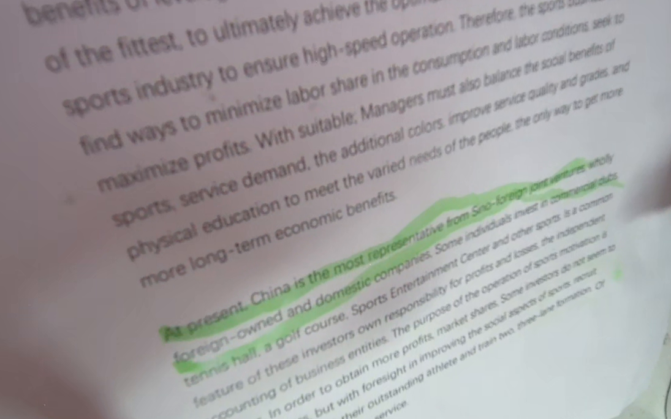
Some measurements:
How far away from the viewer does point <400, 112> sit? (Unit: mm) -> 96
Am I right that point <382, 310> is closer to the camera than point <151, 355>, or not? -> No
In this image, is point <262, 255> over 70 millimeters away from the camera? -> Yes
